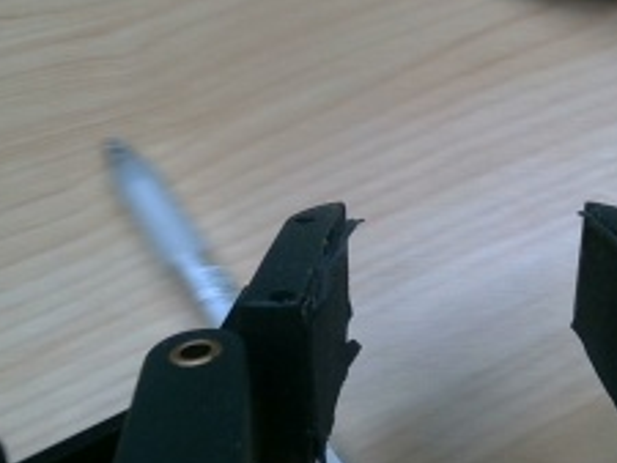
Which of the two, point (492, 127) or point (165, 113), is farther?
point (165, 113)

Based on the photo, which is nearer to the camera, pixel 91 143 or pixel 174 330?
pixel 174 330

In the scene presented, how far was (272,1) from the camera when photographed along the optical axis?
21.8 centimetres

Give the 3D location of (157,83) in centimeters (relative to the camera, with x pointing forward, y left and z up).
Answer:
(20.2, 4.8, 4.8)

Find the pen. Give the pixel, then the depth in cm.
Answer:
(160, 223), 16.8 cm

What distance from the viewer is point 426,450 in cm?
12.3

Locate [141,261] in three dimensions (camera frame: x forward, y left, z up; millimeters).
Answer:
(163, 42, -8)

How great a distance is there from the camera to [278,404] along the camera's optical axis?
7.7cm

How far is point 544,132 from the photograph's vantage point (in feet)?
0.538

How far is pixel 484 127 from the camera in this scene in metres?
0.169

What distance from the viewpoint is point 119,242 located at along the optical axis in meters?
0.168

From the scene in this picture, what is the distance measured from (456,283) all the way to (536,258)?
0.021 m

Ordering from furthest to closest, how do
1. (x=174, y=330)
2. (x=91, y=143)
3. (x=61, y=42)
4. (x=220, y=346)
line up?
(x=61, y=42) > (x=91, y=143) > (x=174, y=330) > (x=220, y=346)

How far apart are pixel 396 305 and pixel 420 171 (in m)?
0.042

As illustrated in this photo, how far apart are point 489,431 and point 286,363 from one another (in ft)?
0.222

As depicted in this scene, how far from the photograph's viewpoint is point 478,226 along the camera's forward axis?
0.151m

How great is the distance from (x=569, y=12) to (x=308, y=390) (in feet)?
0.569

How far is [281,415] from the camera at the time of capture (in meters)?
0.078
